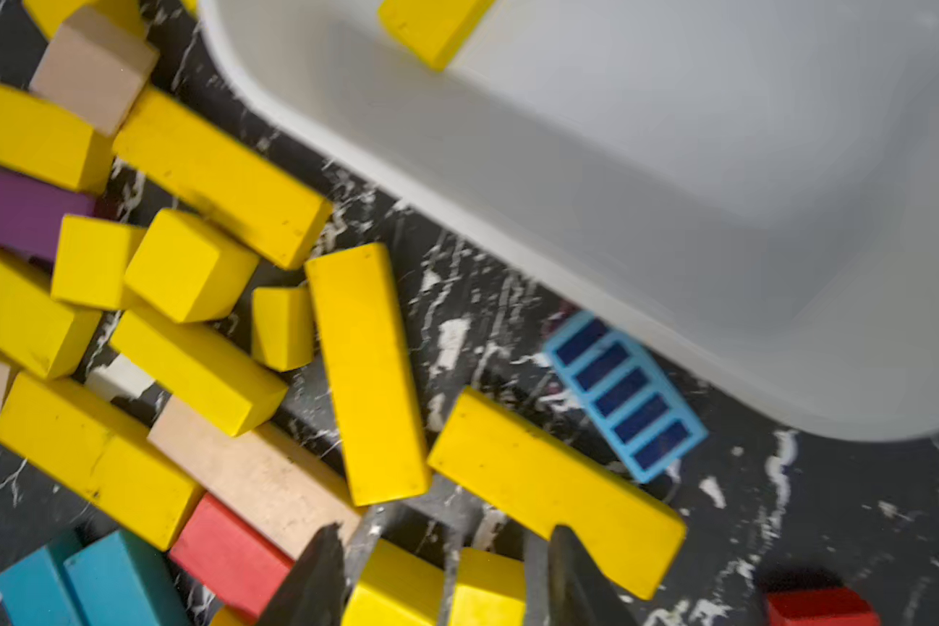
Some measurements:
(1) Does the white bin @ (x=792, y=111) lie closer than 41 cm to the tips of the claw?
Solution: yes
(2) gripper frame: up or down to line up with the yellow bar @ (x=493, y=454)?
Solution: down
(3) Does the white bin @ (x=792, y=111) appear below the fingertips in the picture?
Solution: no
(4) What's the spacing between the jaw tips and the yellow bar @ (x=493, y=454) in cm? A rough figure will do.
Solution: 9
